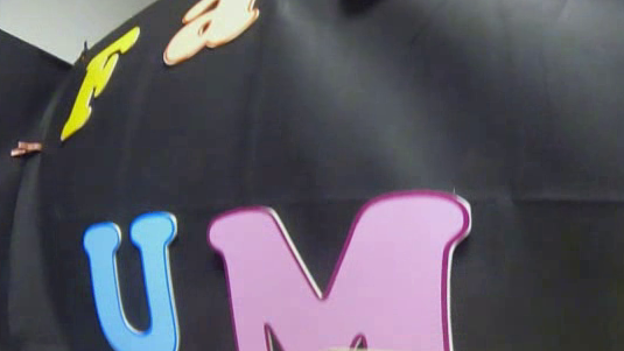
Query: How much more distant than pixel 329,264 is pixel 186,162? Answer in a sentence.
Result: Pixel 186,162 is 16.4 cm farther back.
Query: If I drew a straight line from pixel 329,264 to pixel 560,220, how long would it be? Tell me briefly.
Result: Somewhere around 24.7 cm.
Query: How far off is pixel 343,71 from pixel 412,141? Tell me briefly.
Result: Estimated: 14.8 cm.
Query: So how far away from us is pixel 609,327 in this picture? Answer in a sentence.
Result: I'd estimate 23.9 cm.
Query: How distant is pixel 541,155 from pixel 609,327? Answer in a sentence.
Result: I'd say 20.5 cm.
Query: Report the depth value at pixel 541,155. Tell me briefly.
Result: Close to 31.0 cm.
Query: Range to pixel 412,141? Tell me briefly.
Result: About 38.5 cm.
Query: Is pixel 343,71 nearer to the camera than pixel 560,220, or the other way round? Tell me briefly.
Result: pixel 560,220
